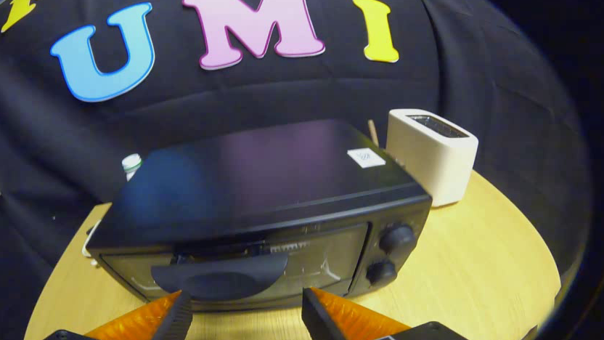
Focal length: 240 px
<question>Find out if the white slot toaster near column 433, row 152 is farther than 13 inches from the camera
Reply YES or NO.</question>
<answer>YES.</answer>
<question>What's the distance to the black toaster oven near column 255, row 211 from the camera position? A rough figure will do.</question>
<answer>18 centimetres.</answer>
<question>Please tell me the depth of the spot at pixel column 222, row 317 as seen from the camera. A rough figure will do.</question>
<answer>Approximately 23 centimetres.</answer>
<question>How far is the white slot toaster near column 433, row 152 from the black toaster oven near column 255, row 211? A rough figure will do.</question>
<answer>The distance is about 39 centimetres.</answer>
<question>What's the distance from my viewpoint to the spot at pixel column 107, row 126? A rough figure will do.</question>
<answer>About 55 centimetres.</answer>
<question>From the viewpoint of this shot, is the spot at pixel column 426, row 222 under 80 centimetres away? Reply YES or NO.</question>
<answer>YES.</answer>
